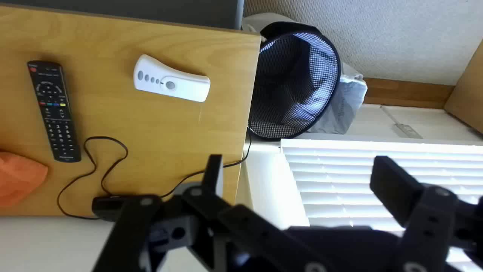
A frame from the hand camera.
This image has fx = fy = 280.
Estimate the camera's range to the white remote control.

47.7cm

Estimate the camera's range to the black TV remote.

50.0cm

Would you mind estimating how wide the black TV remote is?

5.4cm

